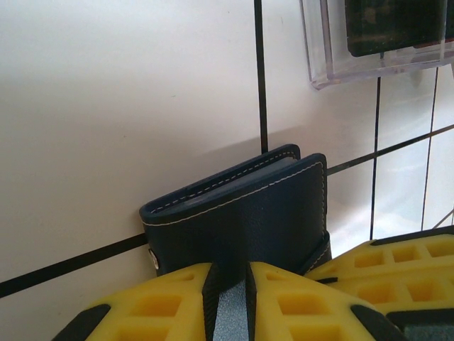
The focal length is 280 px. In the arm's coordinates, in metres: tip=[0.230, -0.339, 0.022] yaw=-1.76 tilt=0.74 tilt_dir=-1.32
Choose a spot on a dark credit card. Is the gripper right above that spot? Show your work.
Dark credit card: at (391, 25)
Going straight down, the gripper lands at: (228, 273)
Offset right in the picture ≈ 0.080 m
Offset up in the picture ≈ 0.091 m
Picture right, in the arm's axes = (cos(yaw), sin(yaw)) = (cos(-1.76), sin(-1.76)) = (-0.188, -0.982)
Picture up, in the arm's axes = (-sin(yaw), cos(yaw)) = (0.982, -0.188)
Move = offset right × picture right + offset up × picture up = 0.080 × (-0.188, -0.982) + 0.091 × (0.982, -0.188) = (0.074, -0.096) m
Goal = tip + move = (0.230, -0.339) + (0.074, -0.096) = (0.304, -0.435) m
Length of the move = √(0.074² + (-0.096)²) = 0.121 m
Lined up (within 0.02 m)? 0.121 ≥ 0.02, so no
